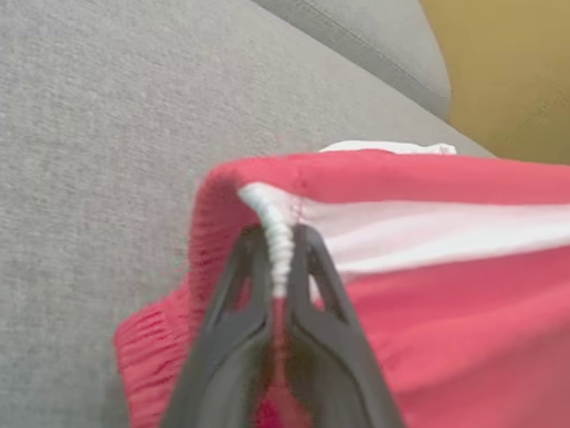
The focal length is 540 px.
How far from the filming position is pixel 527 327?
156mm

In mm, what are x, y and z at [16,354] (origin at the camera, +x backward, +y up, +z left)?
(-129, -34, 65)

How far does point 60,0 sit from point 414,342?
17.9cm

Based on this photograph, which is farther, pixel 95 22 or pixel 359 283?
pixel 95 22

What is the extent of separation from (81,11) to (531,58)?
668mm

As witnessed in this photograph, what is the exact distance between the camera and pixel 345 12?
56.9cm

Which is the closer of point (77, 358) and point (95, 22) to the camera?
point (77, 358)

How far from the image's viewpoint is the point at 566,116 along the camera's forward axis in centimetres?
71.2

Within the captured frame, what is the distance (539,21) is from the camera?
725 mm

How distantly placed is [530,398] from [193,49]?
19.7 centimetres

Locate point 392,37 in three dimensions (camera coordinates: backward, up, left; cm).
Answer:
(-62.4, 20.6, -12.5)

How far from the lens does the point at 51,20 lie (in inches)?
7.61

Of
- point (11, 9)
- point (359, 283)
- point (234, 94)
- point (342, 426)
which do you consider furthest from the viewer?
point (234, 94)

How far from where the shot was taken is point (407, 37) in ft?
2.150

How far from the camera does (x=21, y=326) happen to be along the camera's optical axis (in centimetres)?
13.2

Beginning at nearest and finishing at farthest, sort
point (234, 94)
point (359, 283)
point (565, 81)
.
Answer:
point (359, 283) < point (234, 94) < point (565, 81)

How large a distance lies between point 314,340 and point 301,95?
0.237 m

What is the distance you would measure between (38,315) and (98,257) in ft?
0.084

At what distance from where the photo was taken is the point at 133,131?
0.192 meters

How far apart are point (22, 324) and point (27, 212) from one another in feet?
0.106

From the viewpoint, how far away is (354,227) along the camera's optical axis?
0.130 meters

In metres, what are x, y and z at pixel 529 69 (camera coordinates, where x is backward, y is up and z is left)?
(-0.720, 0.194, -0.328)

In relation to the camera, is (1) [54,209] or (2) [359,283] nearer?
(2) [359,283]
